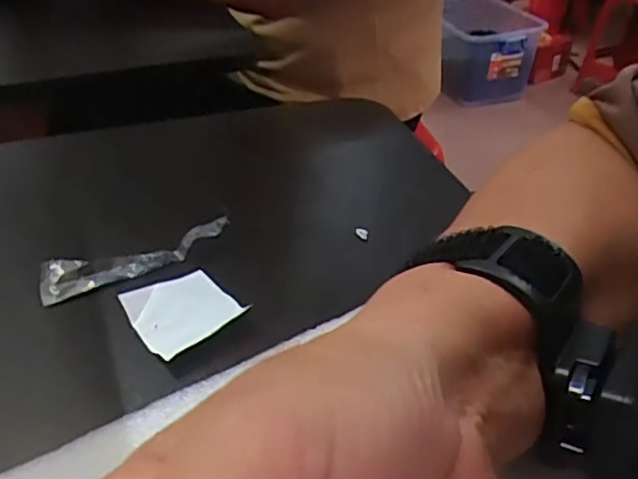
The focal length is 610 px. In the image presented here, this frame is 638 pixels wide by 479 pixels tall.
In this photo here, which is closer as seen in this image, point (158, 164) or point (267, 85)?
point (158, 164)

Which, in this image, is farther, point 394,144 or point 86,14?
point 86,14

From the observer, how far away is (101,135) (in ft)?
1.45

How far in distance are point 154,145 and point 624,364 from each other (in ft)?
1.17

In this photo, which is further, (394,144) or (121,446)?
(394,144)

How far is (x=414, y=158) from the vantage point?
15.91 inches

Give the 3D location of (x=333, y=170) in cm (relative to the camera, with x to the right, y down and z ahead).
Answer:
(1.0, -4.8, 42.5)

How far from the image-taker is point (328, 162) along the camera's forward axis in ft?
1.40

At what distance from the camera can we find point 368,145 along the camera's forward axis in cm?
41.3

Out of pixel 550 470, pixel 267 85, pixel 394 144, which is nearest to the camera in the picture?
pixel 550 470

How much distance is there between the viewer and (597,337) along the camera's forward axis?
0.592 feet

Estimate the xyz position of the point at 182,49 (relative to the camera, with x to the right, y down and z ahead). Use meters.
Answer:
(-0.158, -0.221, 0.725)

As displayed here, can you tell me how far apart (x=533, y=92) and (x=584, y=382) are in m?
2.45

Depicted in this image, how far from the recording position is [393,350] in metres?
0.13

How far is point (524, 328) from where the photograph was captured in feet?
0.56

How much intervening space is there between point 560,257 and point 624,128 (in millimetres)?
112

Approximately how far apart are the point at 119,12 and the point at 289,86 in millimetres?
273

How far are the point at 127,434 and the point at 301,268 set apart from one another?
0.819 feet

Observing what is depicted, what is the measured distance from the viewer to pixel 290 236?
0.45m

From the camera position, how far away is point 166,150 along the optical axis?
448mm

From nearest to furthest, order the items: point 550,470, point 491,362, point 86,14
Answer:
1. point 491,362
2. point 550,470
3. point 86,14

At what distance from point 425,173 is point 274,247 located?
4.92 inches

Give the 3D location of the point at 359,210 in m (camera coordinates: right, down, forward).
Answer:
(0.028, -0.020, 0.431)
